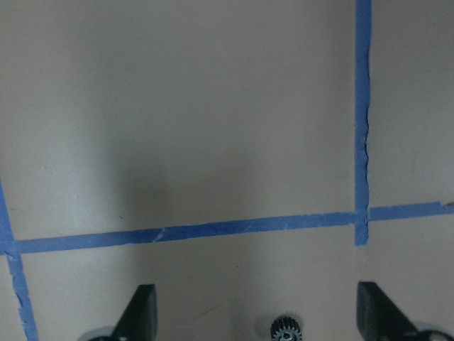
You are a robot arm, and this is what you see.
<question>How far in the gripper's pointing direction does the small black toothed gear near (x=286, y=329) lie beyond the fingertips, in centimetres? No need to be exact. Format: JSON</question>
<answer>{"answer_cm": 7}</answer>
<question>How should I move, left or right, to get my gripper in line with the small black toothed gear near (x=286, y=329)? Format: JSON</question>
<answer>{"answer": "right"}</answer>
